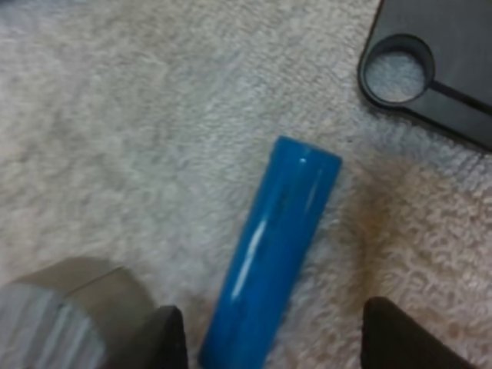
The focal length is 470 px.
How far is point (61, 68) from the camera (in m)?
0.145
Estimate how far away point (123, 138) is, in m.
0.141
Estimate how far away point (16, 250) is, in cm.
15.3
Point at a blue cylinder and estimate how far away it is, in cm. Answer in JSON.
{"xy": [300, 177], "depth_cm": 11.5}
